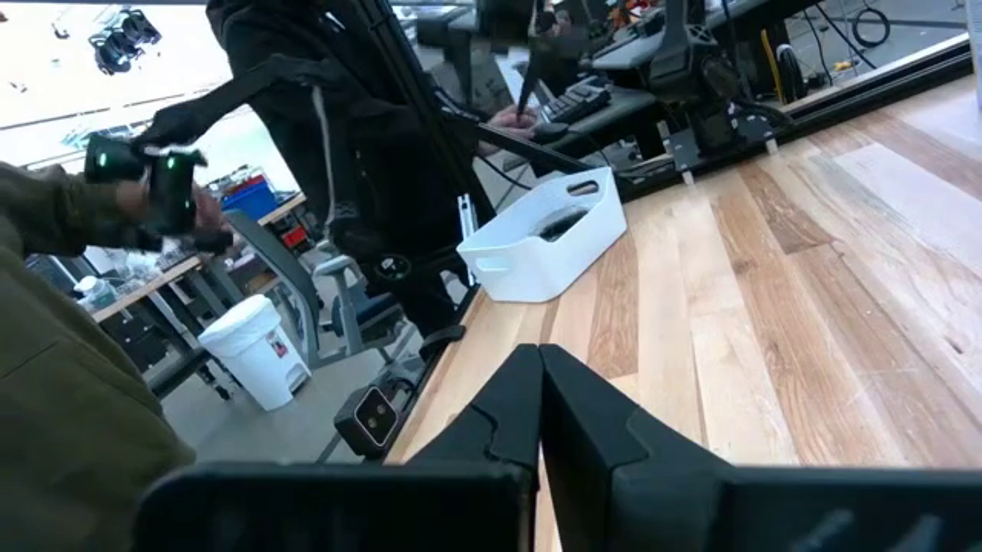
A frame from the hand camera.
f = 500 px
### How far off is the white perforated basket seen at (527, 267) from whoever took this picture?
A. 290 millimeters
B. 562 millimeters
B. 562 millimeters

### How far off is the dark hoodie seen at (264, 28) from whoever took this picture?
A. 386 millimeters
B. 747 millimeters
B. 747 millimeters

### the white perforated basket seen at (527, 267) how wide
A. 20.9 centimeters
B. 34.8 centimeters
A. 20.9 centimeters

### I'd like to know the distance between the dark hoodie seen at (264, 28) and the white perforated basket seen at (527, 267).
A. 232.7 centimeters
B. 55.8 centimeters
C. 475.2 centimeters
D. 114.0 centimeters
B. 55.8 centimeters

